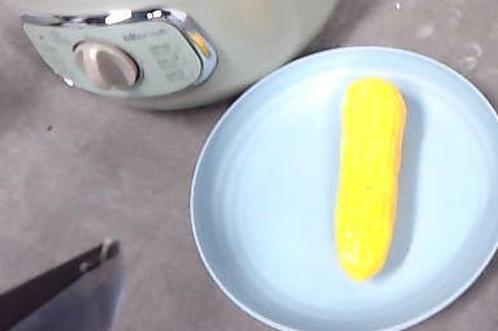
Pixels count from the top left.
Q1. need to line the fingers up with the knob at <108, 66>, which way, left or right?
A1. Looks like left.

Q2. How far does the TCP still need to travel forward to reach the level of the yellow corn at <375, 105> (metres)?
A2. 0.232 metres forward.

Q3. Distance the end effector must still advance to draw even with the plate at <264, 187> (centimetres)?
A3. About 23.5 centimetres along the axis.

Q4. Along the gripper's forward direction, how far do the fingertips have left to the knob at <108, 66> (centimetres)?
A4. 23.8 centimetres or so.

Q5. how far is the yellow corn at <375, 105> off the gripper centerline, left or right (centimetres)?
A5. Around 2.8 centimetres to the right.

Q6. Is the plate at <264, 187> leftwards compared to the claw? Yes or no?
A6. Yes.

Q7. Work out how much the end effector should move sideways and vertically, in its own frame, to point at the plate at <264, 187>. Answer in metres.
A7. Shift 0.044 metres to the left and 0.095 metres down.

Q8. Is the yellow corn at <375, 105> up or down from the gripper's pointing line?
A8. Move the gripper down.

